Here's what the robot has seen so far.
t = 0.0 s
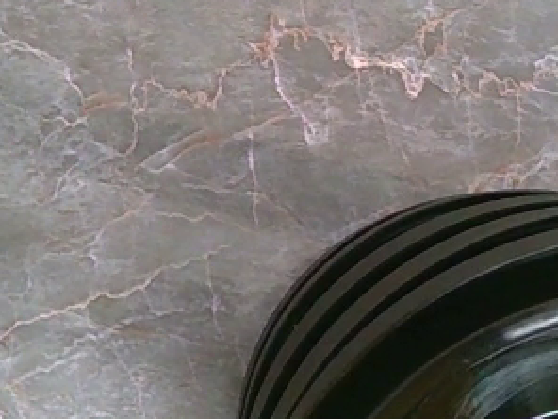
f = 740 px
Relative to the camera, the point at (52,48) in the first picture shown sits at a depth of 15.5 centimeters.
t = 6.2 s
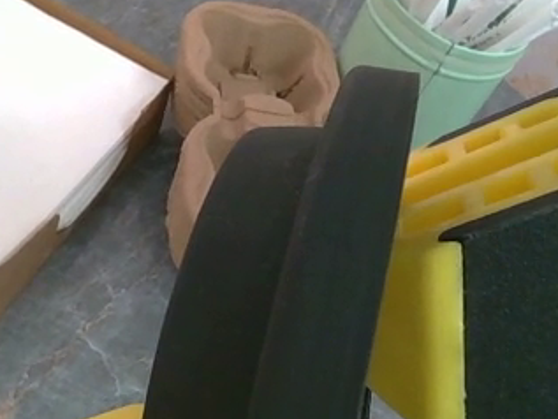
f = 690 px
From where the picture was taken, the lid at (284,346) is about 5.9 centimeters away.
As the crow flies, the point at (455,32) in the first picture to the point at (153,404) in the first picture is 10.3 centimeters.
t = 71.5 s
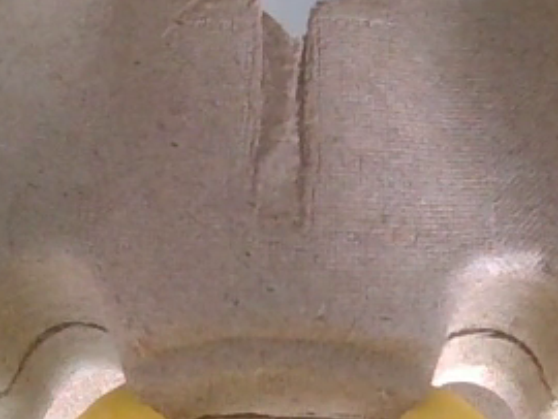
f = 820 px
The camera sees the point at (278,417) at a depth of 13.1 centimeters.
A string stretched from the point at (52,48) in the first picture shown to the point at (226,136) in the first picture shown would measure 4.0 centimeters.
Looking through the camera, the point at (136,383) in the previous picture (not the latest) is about 38.6 centimeters away.
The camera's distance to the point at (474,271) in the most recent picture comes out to 13.9 centimeters.
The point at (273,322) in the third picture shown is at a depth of 14.1 centimeters.
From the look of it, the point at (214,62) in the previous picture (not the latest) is 47.8 centimeters from the camera.
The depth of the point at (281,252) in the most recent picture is 14.2 centimeters.
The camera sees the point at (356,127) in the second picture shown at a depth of 7.1 centimeters.
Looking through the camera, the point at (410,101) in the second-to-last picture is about 7.5 centimeters away.
